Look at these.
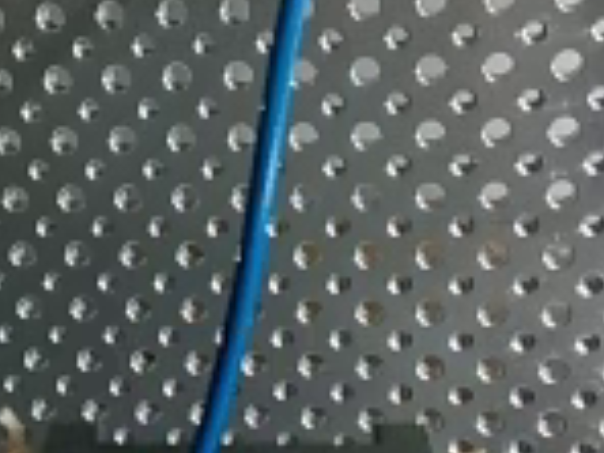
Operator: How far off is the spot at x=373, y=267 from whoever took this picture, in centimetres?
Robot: Maybe 40.7 centimeters.
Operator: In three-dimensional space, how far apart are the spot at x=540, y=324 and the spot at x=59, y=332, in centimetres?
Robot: ~16.6 centimeters
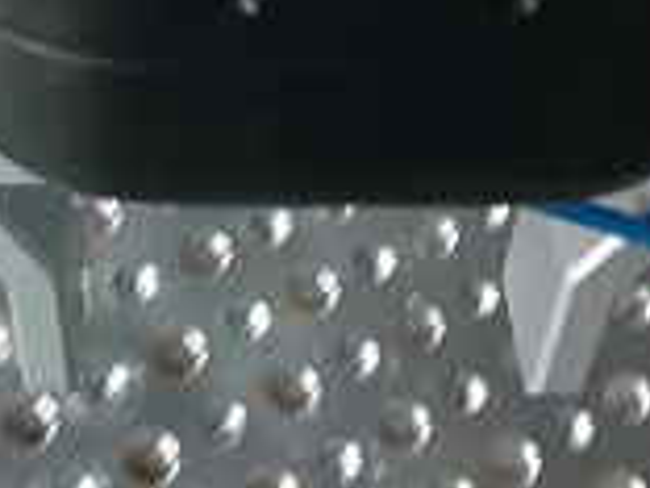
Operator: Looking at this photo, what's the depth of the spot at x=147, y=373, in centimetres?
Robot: 20.3 centimeters, roughly.
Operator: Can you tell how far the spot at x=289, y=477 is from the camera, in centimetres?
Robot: About 20.2 centimeters.
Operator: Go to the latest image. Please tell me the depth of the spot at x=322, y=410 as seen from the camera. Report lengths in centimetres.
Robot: Close to 21.0 centimeters.
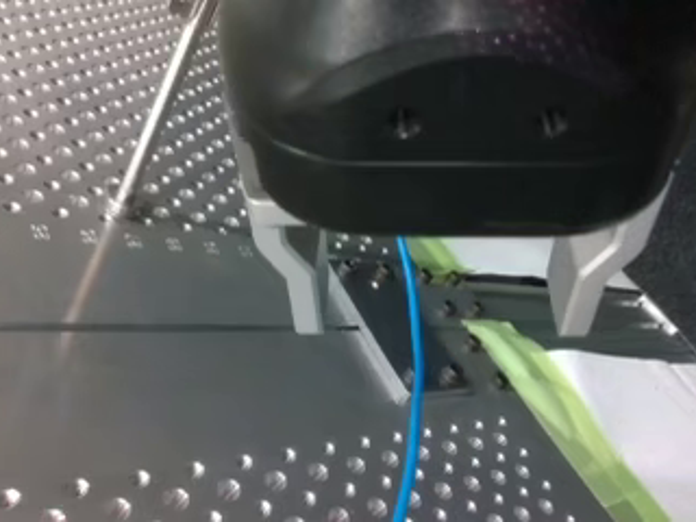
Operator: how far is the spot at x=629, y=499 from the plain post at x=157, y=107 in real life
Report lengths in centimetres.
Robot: Best guess: 32.0 centimeters.
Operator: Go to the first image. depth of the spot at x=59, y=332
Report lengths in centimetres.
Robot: The spot at x=59, y=332 sits about 43.1 centimeters away.
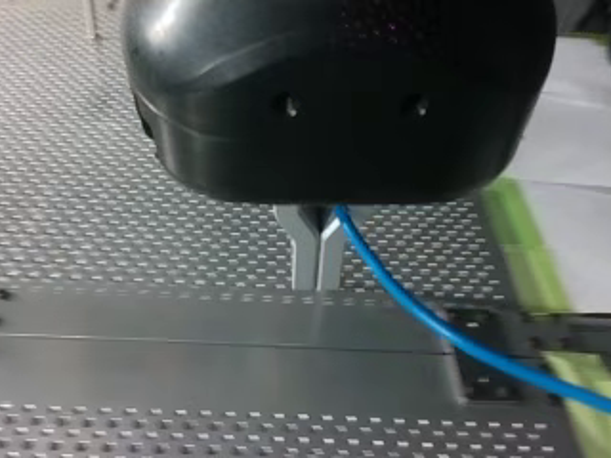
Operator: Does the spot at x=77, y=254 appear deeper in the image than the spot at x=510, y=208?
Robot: No.
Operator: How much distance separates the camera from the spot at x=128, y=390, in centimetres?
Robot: The spot at x=128, y=390 sits about 47.1 centimeters away.
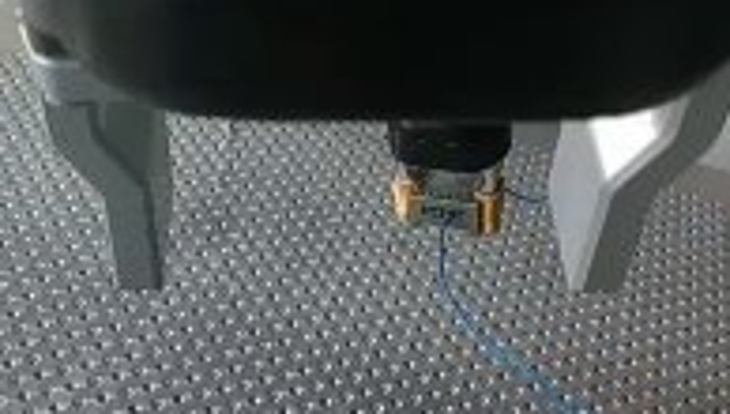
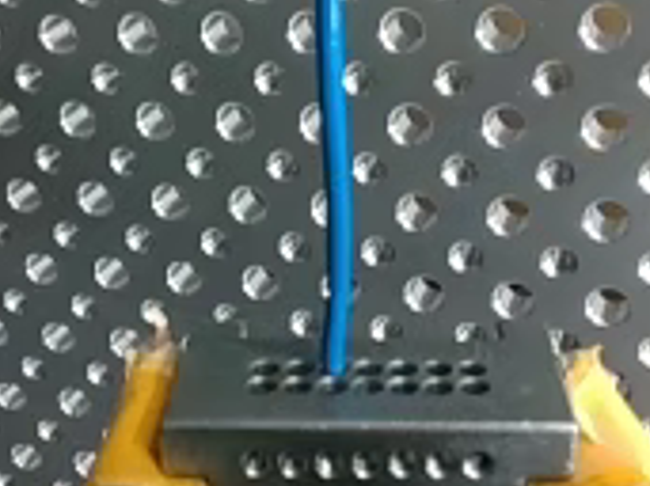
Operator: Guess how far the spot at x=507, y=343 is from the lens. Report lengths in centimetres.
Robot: Maybe 13.4 centimeters.
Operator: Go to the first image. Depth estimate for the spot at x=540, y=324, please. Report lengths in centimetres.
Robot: It's about 40.6 centimeters away.
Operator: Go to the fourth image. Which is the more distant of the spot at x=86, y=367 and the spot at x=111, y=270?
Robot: The spot at x=111, y=270, it's more distant.
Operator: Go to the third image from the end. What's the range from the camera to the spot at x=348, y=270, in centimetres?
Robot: 59.7 centimeters from the camera.
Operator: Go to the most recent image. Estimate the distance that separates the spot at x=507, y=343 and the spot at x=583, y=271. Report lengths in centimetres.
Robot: Somewhere around 11.0 centimeters.
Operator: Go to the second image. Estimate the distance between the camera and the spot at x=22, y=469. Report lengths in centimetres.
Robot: It's roughly 18.8 centimeters from the lens.
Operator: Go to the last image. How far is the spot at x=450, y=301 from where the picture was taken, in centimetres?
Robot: About 25.2 centimeters.
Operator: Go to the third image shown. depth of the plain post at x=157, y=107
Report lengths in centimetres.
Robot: Depth: 30.4 centimeters.
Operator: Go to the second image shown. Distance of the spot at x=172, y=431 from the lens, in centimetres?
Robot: Around 20.0 centimeters.
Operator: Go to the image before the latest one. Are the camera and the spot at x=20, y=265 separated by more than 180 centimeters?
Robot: No.
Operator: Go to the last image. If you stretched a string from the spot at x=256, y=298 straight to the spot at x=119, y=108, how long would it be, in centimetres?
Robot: That's roughly 5.4 centimeters.
